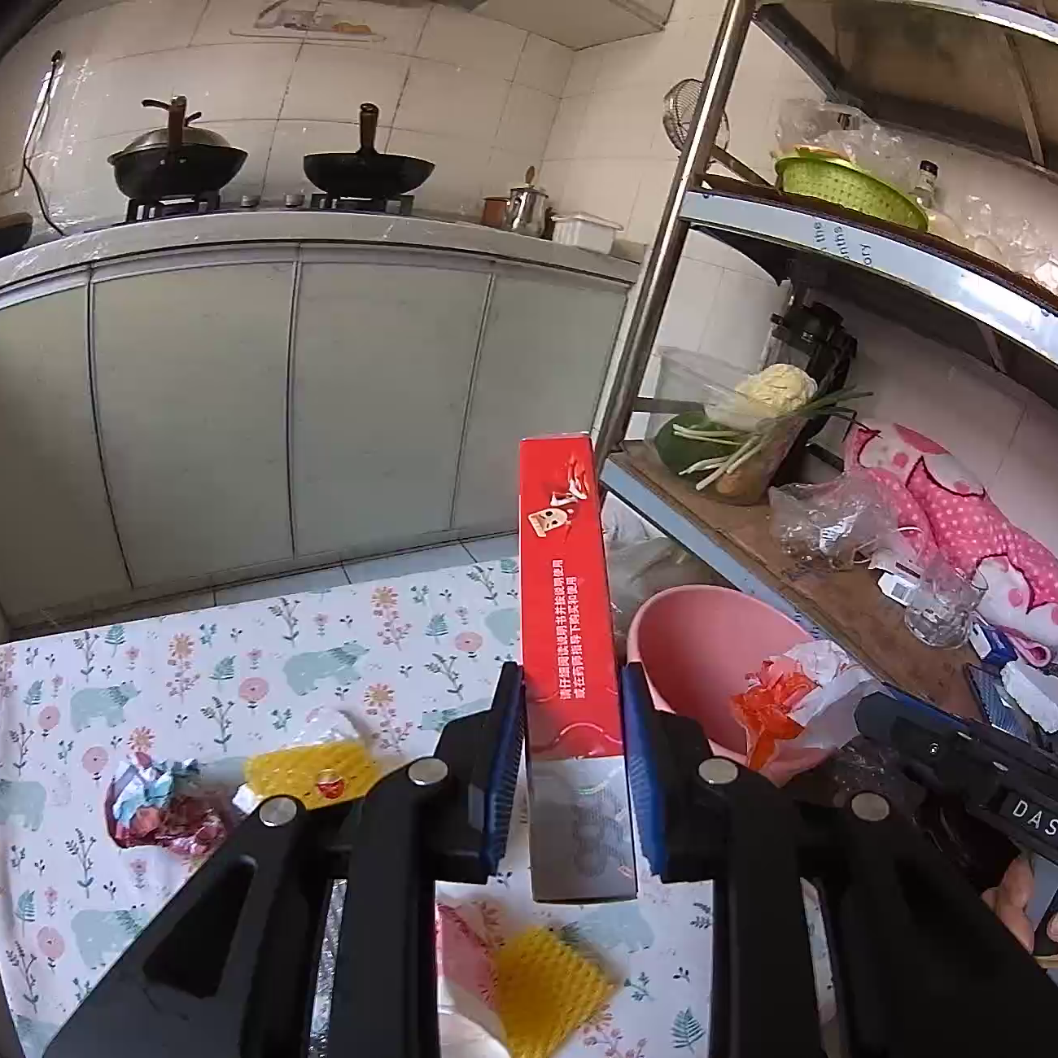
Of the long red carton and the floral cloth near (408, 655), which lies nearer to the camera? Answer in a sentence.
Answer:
For the long red carton versus the floral cloth near (408, 655), closer to the camera is the long red carton.
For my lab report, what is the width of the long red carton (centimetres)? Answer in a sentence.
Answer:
Width-wise, the long red carton comes in at 2.2 cm.
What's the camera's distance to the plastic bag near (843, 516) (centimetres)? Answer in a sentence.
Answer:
Along the camera's viewing axis, the plastic bag near (843, 516) is 49.3 cm out.
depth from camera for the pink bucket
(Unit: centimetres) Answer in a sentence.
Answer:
Along the camera's viewing axis, the pink bucket is 53.4 cm out.
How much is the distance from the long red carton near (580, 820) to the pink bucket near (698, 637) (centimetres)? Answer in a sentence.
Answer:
The Euclidean distance from the long red carton near (580, 820) to the pink bucket near (698, 637) measures 45.7 cm.
